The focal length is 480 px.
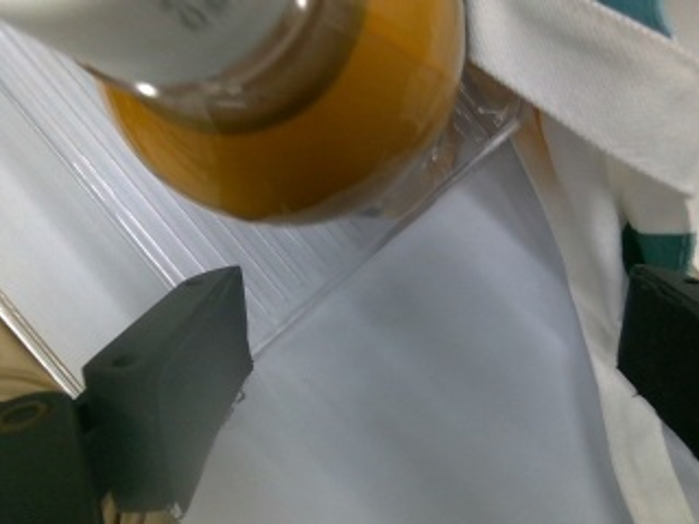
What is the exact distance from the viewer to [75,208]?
0.771ft

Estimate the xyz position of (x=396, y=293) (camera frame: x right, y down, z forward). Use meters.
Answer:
(0.021, 0.014, 0.205)

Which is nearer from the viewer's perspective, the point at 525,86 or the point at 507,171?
the point at 525,86

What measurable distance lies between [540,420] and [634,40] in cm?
15.7

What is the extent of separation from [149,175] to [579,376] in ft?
0.688

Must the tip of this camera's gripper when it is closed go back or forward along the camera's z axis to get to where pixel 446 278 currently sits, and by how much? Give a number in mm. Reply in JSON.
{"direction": "forward", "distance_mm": 89}

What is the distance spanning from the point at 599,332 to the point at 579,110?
111 millimetres

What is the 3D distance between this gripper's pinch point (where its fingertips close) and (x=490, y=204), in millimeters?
96

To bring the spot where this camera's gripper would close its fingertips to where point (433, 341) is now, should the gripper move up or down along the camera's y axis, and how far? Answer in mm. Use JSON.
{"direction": "down", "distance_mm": 28}

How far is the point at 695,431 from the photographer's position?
7.1cm

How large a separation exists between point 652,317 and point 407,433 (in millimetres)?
147

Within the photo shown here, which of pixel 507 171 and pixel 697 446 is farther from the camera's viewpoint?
pixel 507 171

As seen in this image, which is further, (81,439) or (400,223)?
(400,223)

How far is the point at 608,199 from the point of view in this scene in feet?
0.430

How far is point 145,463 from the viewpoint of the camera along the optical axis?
2.62 inches

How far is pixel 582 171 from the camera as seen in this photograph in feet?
0.446

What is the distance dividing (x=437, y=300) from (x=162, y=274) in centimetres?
12.7

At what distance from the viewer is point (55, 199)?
237 mm

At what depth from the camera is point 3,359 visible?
34.9cm

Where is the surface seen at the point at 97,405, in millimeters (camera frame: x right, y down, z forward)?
(-34, 19, 67)

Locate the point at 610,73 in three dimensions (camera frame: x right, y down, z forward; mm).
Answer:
(55, -40, 94)

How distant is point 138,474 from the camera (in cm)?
6.7

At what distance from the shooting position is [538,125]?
7.10 inches

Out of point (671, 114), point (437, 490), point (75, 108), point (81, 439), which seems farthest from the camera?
point (75, 108)

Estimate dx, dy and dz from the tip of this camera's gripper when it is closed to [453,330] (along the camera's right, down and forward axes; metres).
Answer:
(0.026, 0.023, 0.090)

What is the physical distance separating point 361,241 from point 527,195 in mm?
72

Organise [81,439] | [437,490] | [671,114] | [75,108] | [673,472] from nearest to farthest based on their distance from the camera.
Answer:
[81,439], [671,114], [673,472], [437,490], [75,108]
